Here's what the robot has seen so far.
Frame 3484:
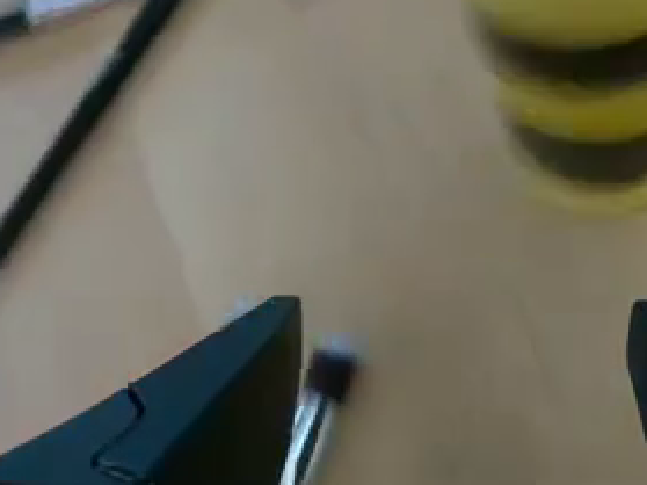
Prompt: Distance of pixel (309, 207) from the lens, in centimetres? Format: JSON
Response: {"estimate_cm": 15.8}

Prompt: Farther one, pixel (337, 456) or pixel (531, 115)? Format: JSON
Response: {"estimate": "pixel (337, 456)"}

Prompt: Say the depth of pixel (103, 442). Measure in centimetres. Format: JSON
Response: {"estimate_cm": 6.7}

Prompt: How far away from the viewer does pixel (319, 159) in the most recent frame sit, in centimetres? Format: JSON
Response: {"estimate_cm": 16.0}

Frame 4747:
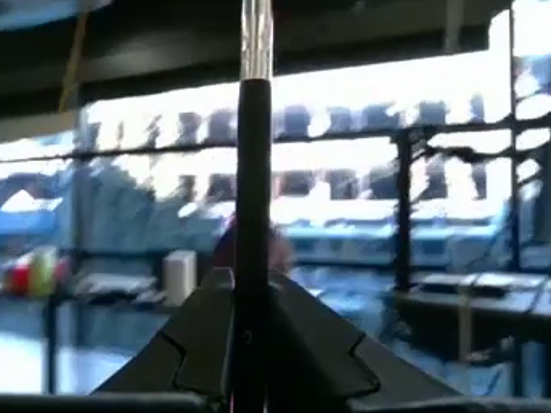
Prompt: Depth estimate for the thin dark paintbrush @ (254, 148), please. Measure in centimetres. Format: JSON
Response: {"estimate_cm": 9.6}

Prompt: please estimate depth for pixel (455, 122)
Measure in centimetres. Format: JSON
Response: {"estimate_cm": 327.7}

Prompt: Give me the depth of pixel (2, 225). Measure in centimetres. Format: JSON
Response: {"estimate_cm": 430.0}

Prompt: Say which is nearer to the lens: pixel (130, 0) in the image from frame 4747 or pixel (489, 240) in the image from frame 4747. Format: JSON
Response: {"estimate": "pixel (489, 240) in the image from frame 4747"}

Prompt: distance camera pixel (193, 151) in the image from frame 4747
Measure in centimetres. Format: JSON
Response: {"estimate_cm": 379.9}

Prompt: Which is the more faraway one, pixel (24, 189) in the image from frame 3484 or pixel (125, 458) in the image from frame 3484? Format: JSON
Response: {"estimate": "pixel (24, 189) in the image from frame 3484"}

